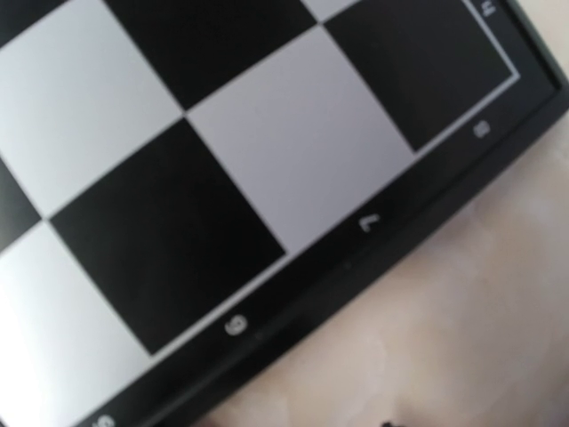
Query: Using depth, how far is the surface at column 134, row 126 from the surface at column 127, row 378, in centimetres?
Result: That's roughly 4.6 cm.
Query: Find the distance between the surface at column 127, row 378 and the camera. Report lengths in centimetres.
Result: Somewhere near 7.8 cm.
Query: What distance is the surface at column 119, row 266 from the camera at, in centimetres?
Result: Roughly 7.8 cm.
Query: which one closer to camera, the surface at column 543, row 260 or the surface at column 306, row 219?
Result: The surface at column 306, row 219 is nearer the lens.
